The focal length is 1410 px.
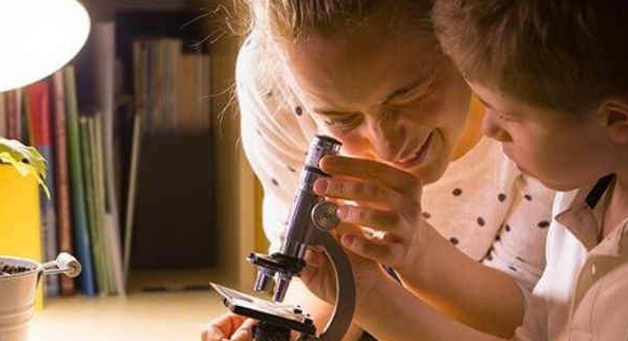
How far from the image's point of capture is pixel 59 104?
2283 mm

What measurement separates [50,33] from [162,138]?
1.90ft

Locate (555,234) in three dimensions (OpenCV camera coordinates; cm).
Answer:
(28, 7, 162)

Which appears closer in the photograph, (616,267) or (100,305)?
(616,267)

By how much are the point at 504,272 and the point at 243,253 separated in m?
0.60

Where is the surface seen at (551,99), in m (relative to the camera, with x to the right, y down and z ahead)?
(0.23, -0.07, 1.35)

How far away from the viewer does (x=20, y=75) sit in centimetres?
187

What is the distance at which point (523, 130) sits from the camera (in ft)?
4.57

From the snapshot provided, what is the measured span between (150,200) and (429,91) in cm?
98

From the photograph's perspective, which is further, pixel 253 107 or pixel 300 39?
pixel 253 107

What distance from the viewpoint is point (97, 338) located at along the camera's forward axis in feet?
6.56

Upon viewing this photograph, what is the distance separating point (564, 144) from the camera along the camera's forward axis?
1381mm

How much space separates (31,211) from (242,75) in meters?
0.42

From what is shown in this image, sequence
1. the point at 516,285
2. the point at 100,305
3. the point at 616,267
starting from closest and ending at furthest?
the point at 616,267 → the point at 516,285 → the point at 100,305

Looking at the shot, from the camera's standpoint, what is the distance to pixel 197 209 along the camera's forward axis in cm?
249

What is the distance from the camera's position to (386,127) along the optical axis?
158cm

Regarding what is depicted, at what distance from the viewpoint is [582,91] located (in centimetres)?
134

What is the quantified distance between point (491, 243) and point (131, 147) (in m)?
0.81

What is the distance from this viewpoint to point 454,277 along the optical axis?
1.80 metres

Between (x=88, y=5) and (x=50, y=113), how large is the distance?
1.22 feet

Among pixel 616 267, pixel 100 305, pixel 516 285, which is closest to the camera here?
pixel 616 267

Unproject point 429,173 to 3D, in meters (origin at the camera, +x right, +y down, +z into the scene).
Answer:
(0.14, 0.00, 1.68)
